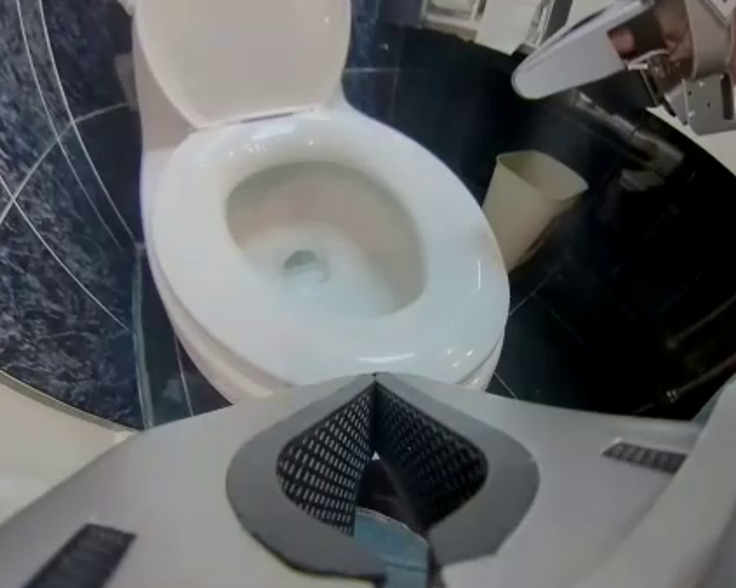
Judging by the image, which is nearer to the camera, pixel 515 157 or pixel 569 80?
pixel 569 80

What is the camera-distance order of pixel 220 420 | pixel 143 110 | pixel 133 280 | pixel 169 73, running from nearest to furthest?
pixel 220 420
pixel 169 73
pixel 143 110
pixel 133 280

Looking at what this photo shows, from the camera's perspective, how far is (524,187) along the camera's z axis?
1.693 feet

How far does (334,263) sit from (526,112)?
0.725 meters

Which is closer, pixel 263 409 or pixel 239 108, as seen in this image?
pixel 263 409

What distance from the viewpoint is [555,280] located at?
2.459 feet

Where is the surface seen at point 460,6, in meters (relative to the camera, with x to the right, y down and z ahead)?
(0.187, -0.557, 0.313)

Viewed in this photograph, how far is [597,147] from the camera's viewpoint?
0.490 meters

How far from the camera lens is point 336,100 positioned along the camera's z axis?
1.465ft

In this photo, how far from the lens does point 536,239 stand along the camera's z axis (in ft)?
2.095

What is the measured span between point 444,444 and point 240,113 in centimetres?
48.5

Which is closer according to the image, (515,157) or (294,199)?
(294,199)

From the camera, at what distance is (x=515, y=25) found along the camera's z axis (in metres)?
0.266

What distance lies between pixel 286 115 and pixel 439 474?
47.7 cm

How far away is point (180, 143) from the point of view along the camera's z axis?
33.0 cm

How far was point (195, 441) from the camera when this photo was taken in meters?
0.065

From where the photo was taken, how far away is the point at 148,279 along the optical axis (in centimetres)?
64.6

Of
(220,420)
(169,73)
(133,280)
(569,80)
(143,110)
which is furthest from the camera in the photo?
(133,280)

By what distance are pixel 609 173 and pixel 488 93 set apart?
1.462 feet

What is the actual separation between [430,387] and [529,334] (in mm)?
714

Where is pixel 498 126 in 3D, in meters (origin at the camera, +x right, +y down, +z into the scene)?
(0.432, -0.532, 0.691)

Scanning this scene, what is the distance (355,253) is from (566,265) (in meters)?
0.676

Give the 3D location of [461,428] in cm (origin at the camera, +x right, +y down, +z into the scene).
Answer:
(2.6, 3.9, 7.2)
